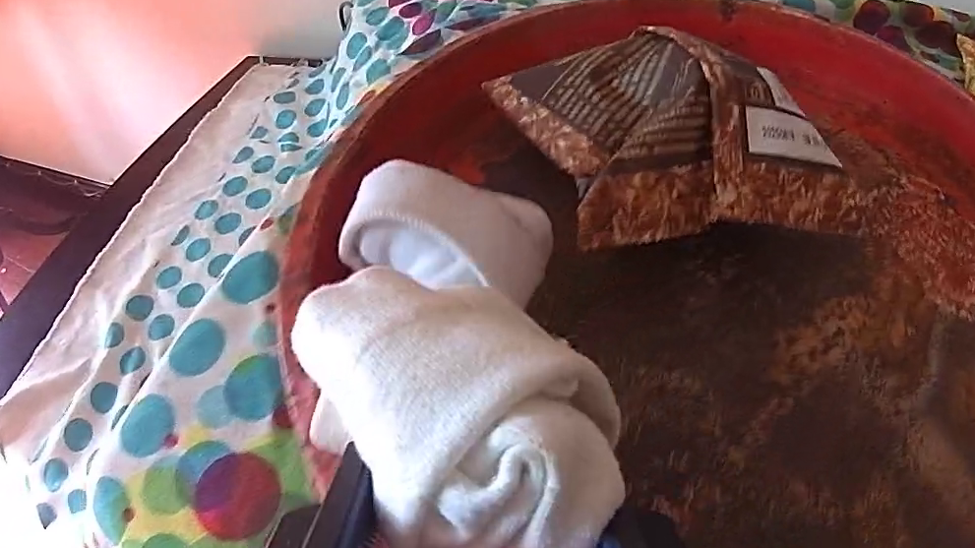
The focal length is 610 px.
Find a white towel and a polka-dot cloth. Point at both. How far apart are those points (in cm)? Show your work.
White towel: pixel (481, 427), depth ~ 9.7 cm
Polka-dot cloth: pixel (175, 462), depth ~ 17.6 cm
Gap across the image ~ 10.5 cm
Depth gap = 17.6 - 9.7 = 7.9 cm
Straight-line distance = sqrt(gap across the image**2 + depth gap**2) = sqrt(10.5**2 + 7.9**2) = 13.1 cm
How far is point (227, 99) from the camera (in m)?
0.583
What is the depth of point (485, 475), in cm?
9.6
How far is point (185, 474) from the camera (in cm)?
17.3
